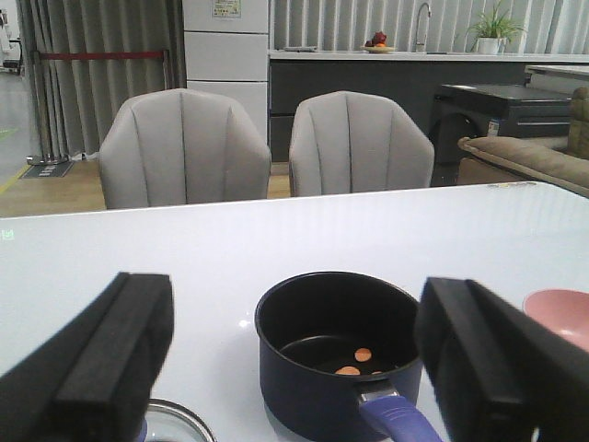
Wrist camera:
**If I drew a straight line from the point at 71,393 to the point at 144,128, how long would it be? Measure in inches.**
50.6 in

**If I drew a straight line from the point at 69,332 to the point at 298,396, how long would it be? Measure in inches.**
13.4 in

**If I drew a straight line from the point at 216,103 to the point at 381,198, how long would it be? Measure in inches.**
24.3 in

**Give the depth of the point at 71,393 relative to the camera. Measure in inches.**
2.8 in

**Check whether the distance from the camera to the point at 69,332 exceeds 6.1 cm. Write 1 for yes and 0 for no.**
1

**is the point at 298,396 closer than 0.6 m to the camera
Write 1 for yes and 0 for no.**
1

